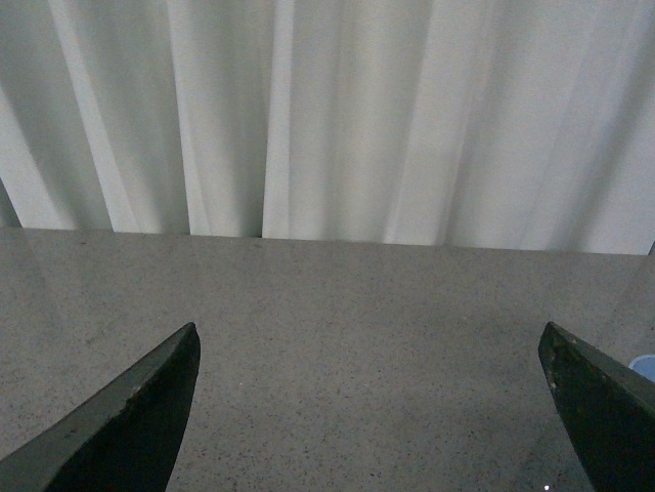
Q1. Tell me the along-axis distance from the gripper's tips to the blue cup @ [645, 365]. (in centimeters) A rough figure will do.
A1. approx. 17cm

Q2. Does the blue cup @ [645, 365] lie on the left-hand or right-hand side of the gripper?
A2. right

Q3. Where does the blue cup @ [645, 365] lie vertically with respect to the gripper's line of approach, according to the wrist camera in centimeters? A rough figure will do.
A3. down: 19cm

